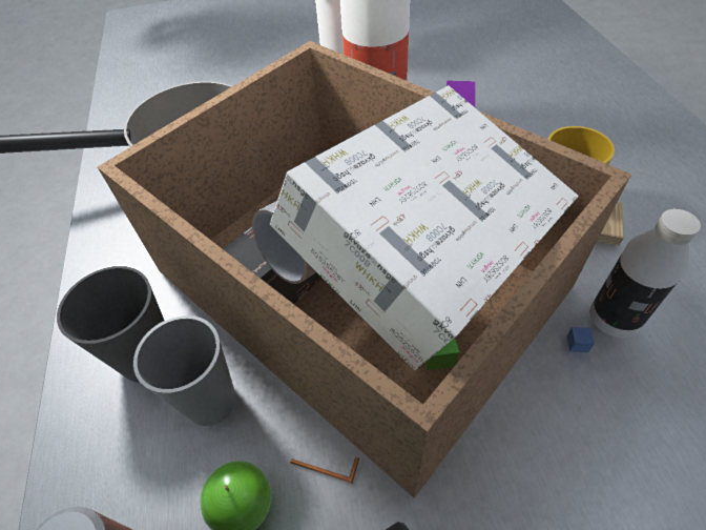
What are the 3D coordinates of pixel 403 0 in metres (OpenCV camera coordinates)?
(0.061, -0.320, 0.594)

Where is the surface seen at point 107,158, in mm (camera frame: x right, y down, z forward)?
(-383, -166, 759)

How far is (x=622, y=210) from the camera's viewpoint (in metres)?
0.614

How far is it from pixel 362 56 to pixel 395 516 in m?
0.532

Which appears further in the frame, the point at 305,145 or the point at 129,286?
the point at 305,145

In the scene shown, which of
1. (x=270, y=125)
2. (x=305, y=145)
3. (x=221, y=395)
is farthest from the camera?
(x=305, y=145)

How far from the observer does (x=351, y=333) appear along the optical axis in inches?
21.29

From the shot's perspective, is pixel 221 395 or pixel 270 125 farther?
pixel 270 125

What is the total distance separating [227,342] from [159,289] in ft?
0.402

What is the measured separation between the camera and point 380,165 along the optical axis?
14.38 inches

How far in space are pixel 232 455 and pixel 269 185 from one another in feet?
1.168

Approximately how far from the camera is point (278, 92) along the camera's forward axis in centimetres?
59.7

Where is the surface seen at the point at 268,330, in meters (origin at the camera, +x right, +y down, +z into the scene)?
(-0.073, 0.056, 0.419)

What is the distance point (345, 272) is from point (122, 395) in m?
0.319

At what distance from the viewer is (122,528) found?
1.134ft

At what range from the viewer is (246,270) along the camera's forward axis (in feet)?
1.278

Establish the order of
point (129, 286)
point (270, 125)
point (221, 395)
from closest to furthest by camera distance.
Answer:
1. point (221, 395)
2. point (129, 286)
3. point (270, 125)

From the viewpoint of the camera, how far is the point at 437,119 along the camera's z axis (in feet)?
1.386

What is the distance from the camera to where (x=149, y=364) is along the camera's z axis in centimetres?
43.7

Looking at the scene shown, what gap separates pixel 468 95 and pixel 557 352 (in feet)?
1.258

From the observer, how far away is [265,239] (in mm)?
491

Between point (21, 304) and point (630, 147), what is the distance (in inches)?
60.85
